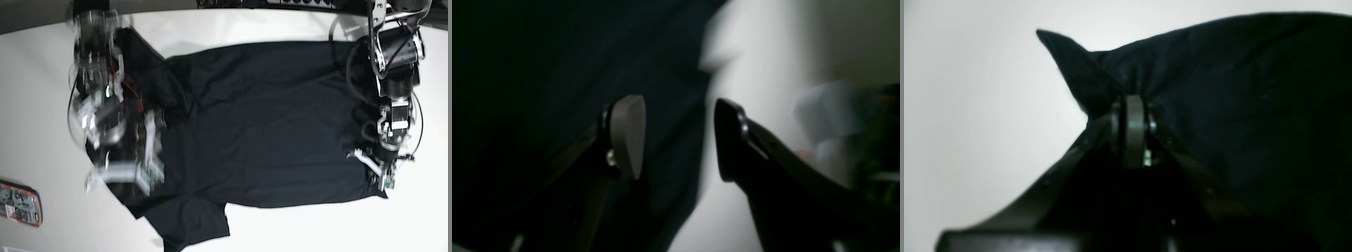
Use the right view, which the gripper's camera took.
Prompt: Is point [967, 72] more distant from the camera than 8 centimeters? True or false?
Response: True.

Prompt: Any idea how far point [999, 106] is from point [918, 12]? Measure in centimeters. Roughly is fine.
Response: 16 centimeters.

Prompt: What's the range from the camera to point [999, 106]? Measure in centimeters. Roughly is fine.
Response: 20 centimeters.

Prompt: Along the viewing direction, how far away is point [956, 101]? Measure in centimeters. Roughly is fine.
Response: 21 centimeters.

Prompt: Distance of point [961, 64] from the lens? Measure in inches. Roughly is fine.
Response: 8 inches.

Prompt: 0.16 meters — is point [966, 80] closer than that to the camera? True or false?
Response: False.

